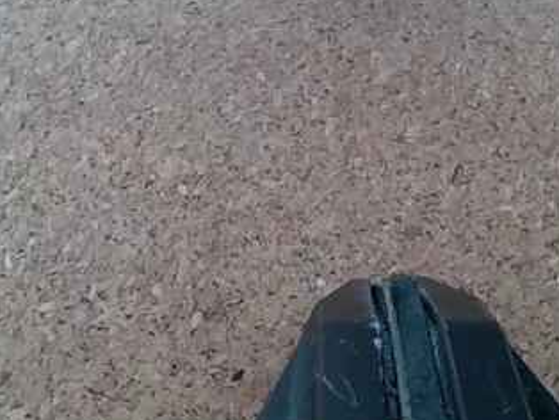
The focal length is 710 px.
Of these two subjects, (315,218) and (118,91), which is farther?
(118,91)

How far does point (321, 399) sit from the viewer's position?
67mm

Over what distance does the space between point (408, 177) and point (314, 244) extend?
0.021m

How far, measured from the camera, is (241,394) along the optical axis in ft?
0.329

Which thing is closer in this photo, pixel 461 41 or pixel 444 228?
pixel 444 228

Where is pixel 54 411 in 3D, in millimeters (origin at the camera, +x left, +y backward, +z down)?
(32, -102, 29)

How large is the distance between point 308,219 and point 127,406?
1.61 inches

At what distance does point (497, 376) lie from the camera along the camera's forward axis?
68mm

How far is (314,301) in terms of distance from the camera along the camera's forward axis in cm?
10.7

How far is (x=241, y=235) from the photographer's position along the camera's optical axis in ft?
0.380

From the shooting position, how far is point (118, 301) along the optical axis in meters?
0.111

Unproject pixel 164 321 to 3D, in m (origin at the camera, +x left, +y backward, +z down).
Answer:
(0.017, -0.108, 0.017)

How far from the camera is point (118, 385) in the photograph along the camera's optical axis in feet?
0.338

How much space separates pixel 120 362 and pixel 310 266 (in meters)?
0.032

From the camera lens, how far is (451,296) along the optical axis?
8.6 cm

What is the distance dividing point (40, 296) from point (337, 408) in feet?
0.211

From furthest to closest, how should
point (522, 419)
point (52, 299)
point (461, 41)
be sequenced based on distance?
point (461, 41) → point (52, 299) → point (522, 419)

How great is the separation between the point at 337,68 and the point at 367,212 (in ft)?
0.110

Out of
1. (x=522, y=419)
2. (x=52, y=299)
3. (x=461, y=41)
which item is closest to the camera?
(x=522, y=419)

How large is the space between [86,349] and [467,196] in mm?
66

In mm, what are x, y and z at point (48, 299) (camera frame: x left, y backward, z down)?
(36, -112, 14)

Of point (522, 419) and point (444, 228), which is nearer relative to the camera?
point (522, 419)

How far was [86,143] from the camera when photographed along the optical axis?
5.14 inches
